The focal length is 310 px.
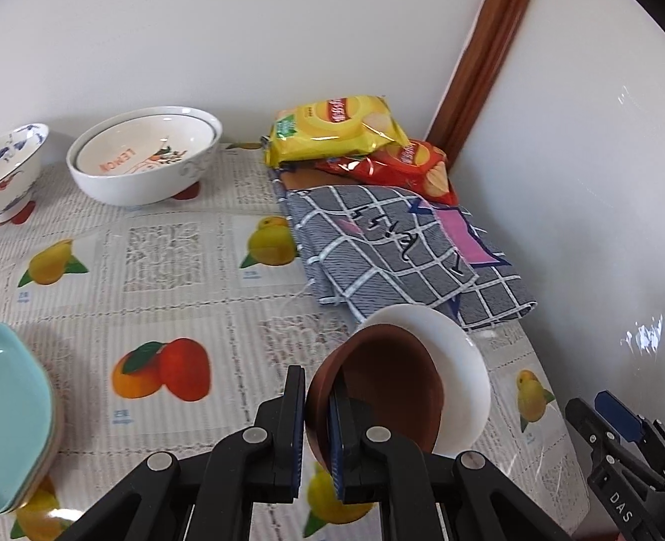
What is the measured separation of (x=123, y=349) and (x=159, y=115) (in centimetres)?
32.7

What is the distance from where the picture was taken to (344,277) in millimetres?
254

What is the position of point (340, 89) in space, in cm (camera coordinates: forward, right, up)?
(45.2, 1.8, 30.4)

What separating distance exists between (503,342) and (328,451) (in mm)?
313

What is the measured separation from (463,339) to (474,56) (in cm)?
51.7

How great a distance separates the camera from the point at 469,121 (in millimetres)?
512

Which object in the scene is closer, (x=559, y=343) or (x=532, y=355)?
(x=532, y=355)

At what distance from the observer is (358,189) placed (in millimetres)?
342

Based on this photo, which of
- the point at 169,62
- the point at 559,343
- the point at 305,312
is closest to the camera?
the point at 305,312

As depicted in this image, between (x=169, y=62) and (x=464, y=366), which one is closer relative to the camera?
(x=464, y=366)

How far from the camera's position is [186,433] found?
0.177 m

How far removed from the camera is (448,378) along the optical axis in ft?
0.750

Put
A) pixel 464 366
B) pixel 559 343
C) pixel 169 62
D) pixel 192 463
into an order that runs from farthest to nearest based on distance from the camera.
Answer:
pixel 559 343
pixel 169 62
pixel 464 366
pixel 192 463

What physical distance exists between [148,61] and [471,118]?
1.836ft

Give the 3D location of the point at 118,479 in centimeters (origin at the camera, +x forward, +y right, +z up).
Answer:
(13.6, -14.6, -14.1)

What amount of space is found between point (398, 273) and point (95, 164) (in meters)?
0.385

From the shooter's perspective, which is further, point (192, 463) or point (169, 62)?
point (169, 62)

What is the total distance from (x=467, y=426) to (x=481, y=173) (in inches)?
19.15

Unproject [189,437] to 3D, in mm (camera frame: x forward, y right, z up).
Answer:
(176, -100, -116)

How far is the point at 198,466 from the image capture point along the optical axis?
0.203 ft

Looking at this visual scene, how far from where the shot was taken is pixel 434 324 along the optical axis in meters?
0.237

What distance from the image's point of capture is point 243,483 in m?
0.056

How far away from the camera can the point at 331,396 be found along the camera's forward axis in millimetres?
96
